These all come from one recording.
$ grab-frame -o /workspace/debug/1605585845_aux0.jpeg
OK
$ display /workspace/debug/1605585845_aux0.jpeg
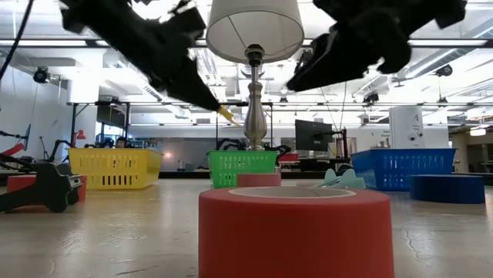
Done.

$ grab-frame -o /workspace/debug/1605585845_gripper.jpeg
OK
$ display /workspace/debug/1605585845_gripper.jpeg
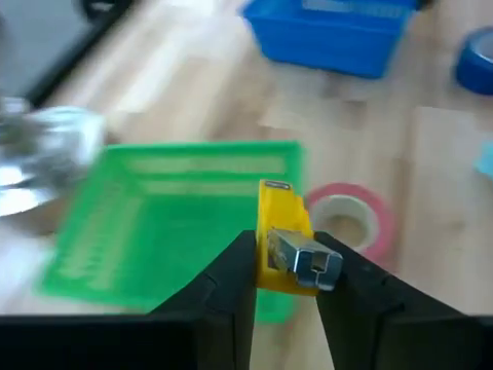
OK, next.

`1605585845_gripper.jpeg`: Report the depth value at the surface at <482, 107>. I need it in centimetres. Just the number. 27.1
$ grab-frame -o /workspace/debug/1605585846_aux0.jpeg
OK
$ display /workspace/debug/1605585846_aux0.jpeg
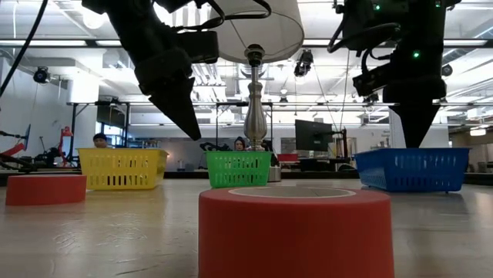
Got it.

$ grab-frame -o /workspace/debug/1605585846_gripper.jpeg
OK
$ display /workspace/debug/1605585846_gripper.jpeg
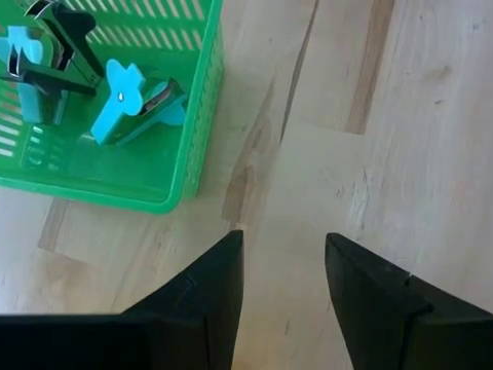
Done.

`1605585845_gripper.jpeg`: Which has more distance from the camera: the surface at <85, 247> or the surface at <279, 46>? surface at <279, 46>
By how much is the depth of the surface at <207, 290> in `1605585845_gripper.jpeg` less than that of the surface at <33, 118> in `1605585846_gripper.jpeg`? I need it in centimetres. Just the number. 13.1
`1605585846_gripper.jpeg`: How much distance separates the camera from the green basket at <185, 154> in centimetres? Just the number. 14.1
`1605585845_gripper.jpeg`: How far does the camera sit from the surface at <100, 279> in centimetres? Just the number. 23.5
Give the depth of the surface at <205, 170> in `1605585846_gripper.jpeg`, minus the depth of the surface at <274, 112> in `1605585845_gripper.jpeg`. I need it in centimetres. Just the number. -12.2
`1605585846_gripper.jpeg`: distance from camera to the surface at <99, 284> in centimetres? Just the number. 19.6
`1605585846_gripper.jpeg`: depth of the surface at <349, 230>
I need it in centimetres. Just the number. 17.5
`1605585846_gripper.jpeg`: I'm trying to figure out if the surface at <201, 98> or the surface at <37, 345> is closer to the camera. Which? surface at <37, 345>
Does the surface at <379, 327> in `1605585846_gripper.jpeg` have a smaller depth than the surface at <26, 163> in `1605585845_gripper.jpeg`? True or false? True.
